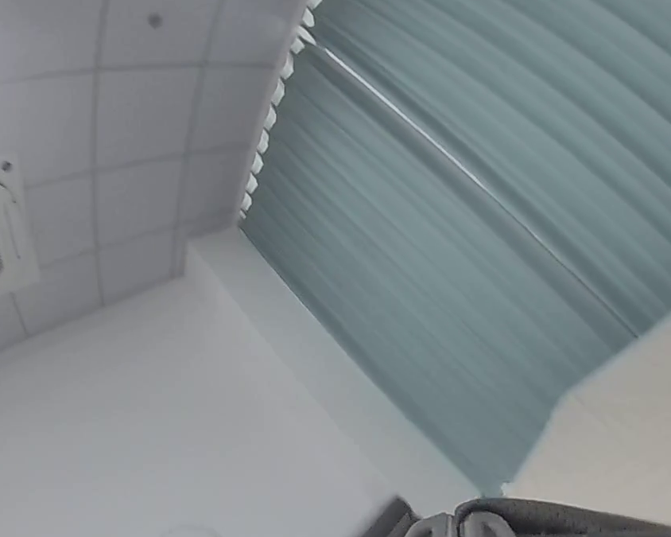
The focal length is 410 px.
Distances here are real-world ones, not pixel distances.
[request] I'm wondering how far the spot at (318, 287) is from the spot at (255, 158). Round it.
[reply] 108 cm
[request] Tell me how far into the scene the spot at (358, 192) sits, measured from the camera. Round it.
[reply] 251 cm
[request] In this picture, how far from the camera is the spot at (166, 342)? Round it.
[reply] 303 cm
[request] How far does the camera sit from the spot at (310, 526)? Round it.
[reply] 238 cm
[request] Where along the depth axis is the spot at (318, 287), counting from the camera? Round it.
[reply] 304 cm
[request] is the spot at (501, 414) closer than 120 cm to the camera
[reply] no
